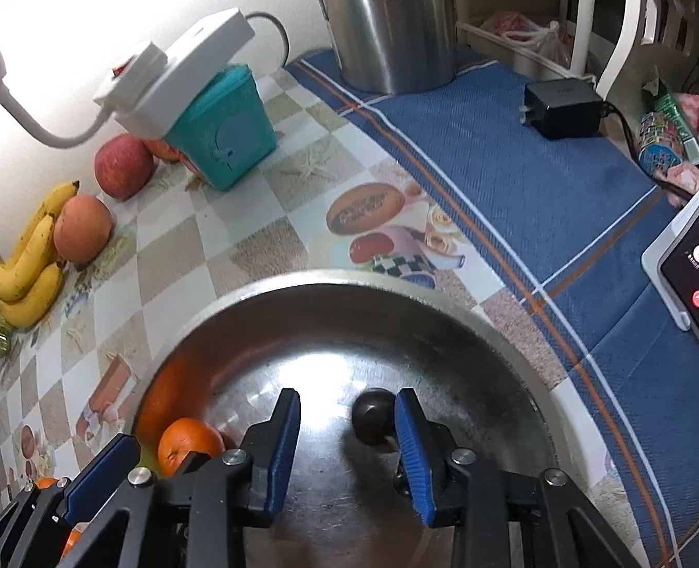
the point at (244, 53) z-depth = 31.2 cm
nearer item, the point at (459, 78) vs the point at (216, 113) = the point at (216, 113)
the point at (344, 127) depth = 25.3 cm
the point at (365, 482) z-depth = 13.5 cm
the point at (268, 181) or the point at (365, 460) nearer camera = the point at (365, 460)
